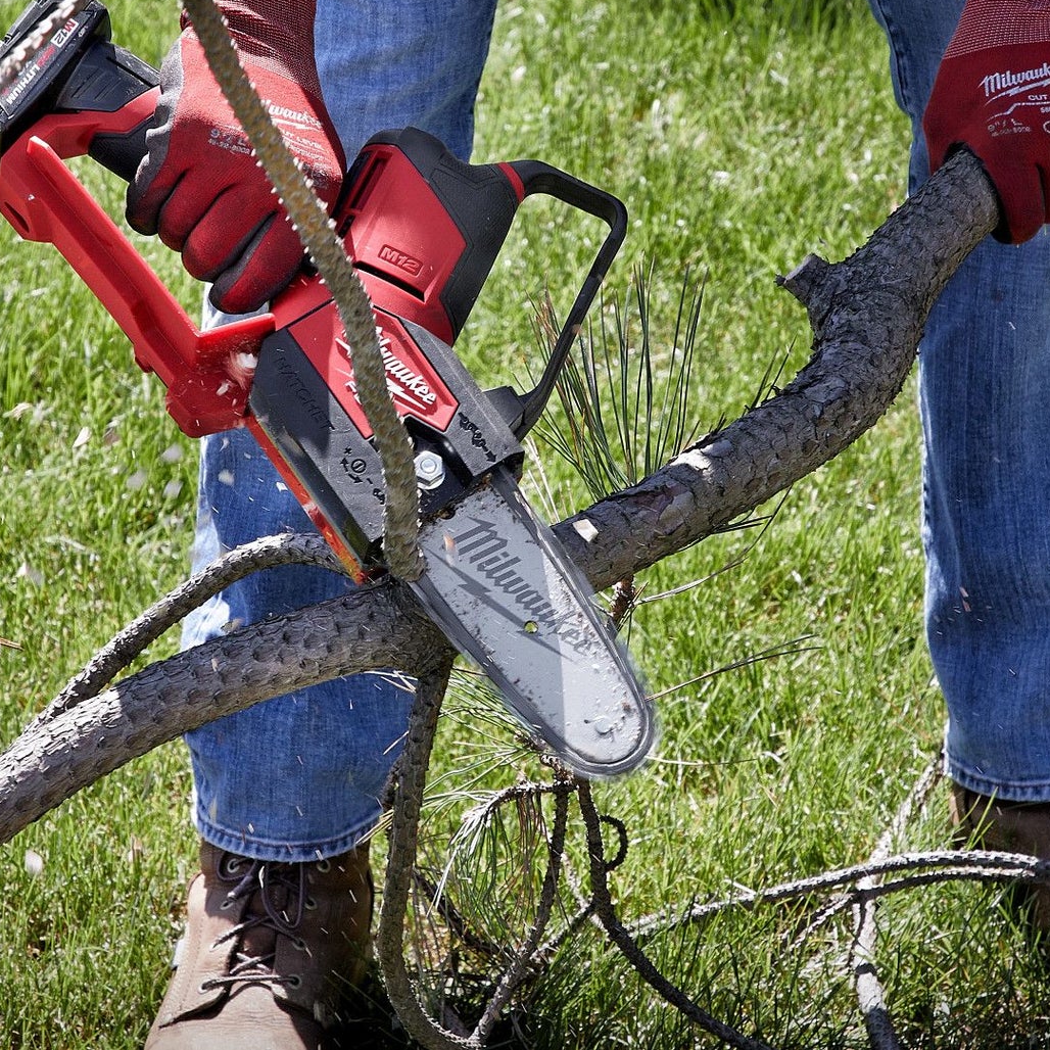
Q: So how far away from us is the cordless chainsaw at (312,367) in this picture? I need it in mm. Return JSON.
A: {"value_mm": 943}
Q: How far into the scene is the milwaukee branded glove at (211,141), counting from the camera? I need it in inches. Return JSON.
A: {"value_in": 38.7}
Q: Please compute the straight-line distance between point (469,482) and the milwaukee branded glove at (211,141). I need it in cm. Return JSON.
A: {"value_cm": 21.5}
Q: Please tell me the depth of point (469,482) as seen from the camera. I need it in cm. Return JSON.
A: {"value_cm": 91.2}
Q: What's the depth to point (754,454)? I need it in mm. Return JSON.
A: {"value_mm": 906}
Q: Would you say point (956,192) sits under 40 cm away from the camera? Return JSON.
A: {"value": false}
